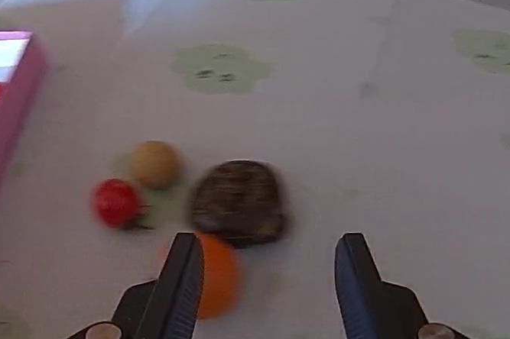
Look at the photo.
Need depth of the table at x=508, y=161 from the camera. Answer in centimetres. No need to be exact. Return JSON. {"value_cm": 25}
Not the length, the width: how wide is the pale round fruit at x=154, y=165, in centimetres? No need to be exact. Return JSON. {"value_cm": 3}
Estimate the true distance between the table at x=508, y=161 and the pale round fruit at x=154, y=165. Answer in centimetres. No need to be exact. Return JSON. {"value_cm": 20}
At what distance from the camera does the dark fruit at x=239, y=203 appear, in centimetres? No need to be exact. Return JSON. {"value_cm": 22}
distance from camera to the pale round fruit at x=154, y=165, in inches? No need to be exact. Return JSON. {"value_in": 10}
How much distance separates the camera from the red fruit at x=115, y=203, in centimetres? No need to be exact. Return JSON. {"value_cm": 23}
